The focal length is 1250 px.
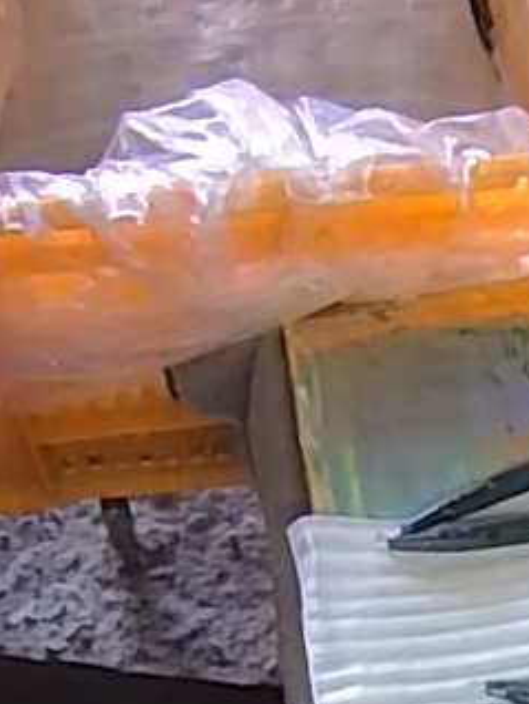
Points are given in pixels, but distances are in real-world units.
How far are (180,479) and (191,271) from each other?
23.0 cm

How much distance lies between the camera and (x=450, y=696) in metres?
0.373

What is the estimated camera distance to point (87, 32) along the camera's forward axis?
2.237 feet

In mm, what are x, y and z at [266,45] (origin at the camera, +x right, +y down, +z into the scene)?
(1, -169, 680)

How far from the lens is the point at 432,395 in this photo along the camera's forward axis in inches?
17.02

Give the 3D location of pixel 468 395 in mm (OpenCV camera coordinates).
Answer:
(69, 14, 433)

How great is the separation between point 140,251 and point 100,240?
0.050 feet

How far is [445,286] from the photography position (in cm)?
46.4

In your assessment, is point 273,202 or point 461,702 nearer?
point 461,702

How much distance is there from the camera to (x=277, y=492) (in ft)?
1.392

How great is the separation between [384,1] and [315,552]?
0.420 m

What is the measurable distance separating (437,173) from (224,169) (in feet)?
0.241

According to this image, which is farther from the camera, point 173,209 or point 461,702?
point 173,209

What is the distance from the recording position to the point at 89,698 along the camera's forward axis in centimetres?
47.9

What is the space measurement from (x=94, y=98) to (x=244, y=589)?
41.9 cm

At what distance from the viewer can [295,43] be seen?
26.91 inches

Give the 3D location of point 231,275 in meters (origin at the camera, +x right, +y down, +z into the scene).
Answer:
(-0.012, -0.027, 0.443)

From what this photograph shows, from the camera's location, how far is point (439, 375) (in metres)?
0.435

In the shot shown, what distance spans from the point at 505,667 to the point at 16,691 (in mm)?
192

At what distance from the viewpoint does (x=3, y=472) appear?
636mm

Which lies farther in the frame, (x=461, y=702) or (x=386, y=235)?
(x=386, y=235)
